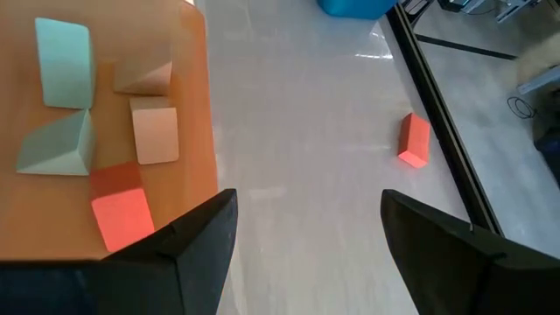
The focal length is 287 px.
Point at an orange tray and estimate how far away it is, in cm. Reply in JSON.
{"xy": [106, 132], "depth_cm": 21.3}
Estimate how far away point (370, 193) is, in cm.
28.7
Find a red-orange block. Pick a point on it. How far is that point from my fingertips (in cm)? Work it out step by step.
Where the fingertips would meet: at (306, 207), depth ≈ 10.9 cm
Red-orange block: at (413, 141), depth ≈ 32.2 cm
Forward = object depth − fingertip depth = 32.2 − 10.9 = 21.3 cm
Right of the fingertips ≈ 14.2 cm
Down from the fingertips ≈ -3.8 cm
Straight-line distance = √(forward² + right² + down²) = √(21.3² + 14.2² + (-3.8)²) = 25.9 cm
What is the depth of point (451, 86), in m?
2.033
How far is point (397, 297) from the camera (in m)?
0.250
